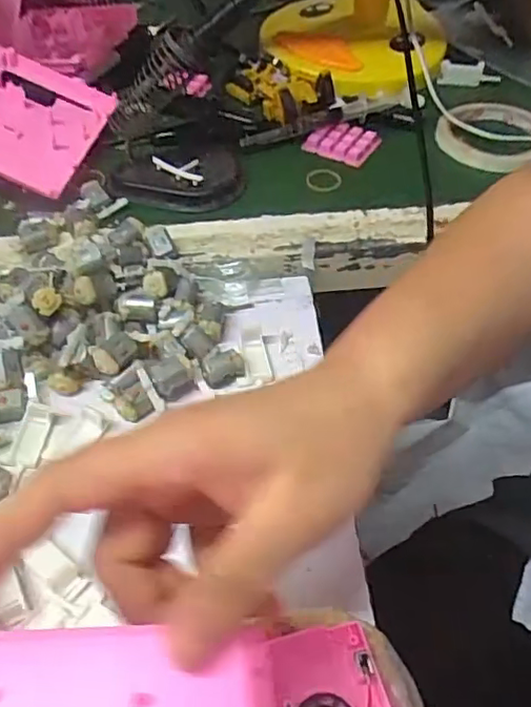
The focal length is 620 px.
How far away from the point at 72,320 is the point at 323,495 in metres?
0.28

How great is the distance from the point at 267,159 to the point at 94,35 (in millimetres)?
287

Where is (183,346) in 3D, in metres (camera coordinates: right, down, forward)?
(-0.056, -0.004, 0.425)

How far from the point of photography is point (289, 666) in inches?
10.65

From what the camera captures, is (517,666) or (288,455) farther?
(517,666)

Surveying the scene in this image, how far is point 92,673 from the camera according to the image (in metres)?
0.18

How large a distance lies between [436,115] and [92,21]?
389 mm

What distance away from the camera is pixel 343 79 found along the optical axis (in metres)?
0.64

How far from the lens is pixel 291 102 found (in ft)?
1.95

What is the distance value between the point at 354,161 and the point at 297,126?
6.5 centimetres

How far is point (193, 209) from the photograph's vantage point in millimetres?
540

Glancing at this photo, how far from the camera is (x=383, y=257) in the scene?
0.50 meters

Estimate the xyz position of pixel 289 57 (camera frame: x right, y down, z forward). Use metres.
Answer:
(0.023, -0.294, 0.656)

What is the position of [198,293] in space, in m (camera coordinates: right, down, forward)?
(-0.051, -0.045, 0.476)

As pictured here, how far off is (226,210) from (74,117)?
183 mm

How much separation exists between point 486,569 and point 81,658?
0.956 feet

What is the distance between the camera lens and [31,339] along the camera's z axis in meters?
0.41

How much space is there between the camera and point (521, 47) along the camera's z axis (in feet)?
2.33

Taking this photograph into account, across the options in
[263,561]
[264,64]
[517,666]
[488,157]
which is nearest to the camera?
[263,561]

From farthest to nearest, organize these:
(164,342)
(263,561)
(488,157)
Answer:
1. (488,157)
2. (164,342)
3. (263,561)

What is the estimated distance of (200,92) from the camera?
67.3cm

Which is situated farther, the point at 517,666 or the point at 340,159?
the point at 340,159

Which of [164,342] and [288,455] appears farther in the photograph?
[164,342]
